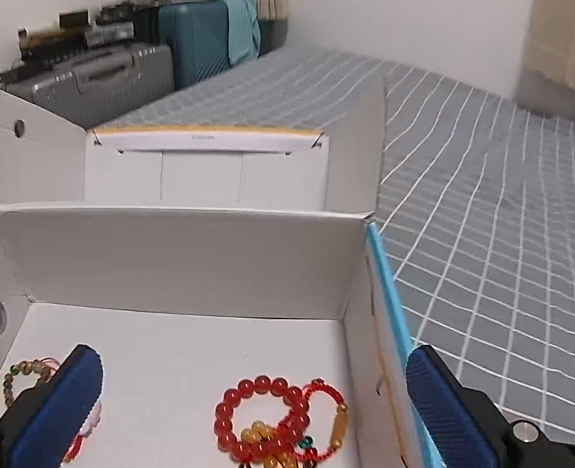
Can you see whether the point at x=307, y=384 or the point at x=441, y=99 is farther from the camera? The point at x=441, y=99, it's more distant.
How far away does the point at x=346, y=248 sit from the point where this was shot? About 297 millimeters from the camera.
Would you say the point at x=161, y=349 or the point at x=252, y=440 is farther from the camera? My answer is the point at x=161, y=349.
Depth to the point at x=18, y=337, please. 292 millimeters, roughly.
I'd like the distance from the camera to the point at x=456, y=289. It's 404 millimeters away.
